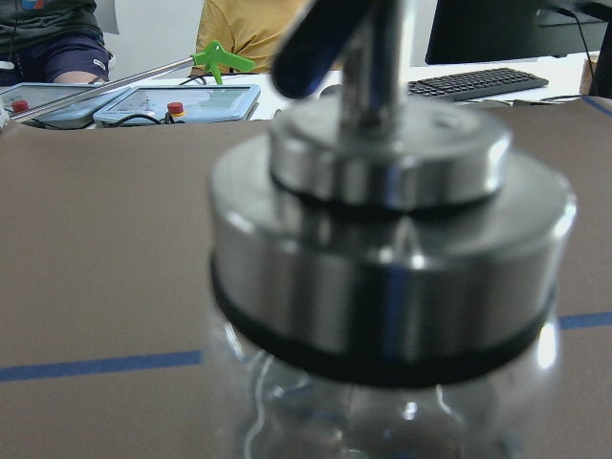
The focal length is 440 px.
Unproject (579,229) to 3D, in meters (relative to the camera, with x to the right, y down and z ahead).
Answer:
(0.218, 0.002, 0.353)

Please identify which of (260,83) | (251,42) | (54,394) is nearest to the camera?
(54,394)

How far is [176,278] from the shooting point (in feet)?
1.016

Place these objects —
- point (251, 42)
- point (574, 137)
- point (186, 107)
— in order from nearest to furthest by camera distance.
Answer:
point (574, 137) < point (186, 107) < point (251, 42)

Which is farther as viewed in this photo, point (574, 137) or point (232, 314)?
point (574, 137)

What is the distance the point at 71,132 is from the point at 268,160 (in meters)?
0.348

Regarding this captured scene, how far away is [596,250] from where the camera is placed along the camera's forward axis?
32.9 centimetres

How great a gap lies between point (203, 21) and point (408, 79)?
69.5cm

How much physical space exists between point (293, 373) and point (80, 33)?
1.526 metres

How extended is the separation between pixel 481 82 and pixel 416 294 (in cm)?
91.6

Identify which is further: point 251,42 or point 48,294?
point 251,42

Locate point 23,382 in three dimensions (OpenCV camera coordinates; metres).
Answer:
(-0.153, 0.084, 0.237)

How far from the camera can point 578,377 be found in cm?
23.4

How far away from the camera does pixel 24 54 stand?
134.3 centimetres

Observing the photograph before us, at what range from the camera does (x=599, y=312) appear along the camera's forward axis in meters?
0.275

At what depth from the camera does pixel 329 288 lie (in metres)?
0.246

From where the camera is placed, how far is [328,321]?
0.249 meters

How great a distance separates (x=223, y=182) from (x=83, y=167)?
0.689 feet

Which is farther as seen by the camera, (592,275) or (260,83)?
(260,83)

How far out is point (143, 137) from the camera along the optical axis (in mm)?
544

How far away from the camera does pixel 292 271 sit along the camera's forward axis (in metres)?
0.252

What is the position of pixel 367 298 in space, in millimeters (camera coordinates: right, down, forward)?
(33, 39, 244)

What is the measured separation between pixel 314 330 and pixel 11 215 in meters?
0.305
